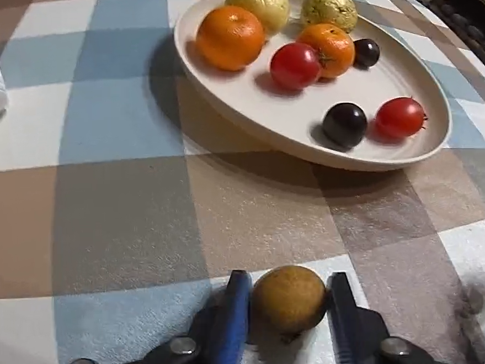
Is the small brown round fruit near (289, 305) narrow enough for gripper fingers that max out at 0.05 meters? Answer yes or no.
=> Yes
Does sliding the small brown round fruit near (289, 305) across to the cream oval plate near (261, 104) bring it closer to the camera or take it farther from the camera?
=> farther
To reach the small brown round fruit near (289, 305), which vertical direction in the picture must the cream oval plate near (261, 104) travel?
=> down
